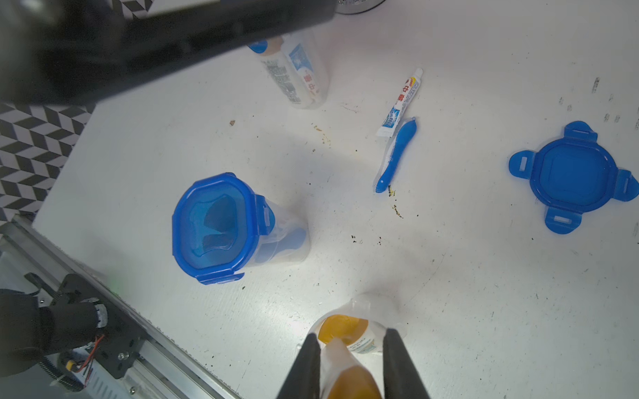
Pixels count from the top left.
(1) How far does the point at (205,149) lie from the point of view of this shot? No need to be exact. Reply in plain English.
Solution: 420mm, roughly.
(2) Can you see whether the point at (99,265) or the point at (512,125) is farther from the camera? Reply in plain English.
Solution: I think the point at (99,265).
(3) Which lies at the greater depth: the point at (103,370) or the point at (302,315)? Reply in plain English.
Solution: I think the point at (103,370).
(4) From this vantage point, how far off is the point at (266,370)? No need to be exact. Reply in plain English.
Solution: Its depth is about 304mm.
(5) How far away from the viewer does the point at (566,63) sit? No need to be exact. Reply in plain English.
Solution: Somewhere near 287mm.
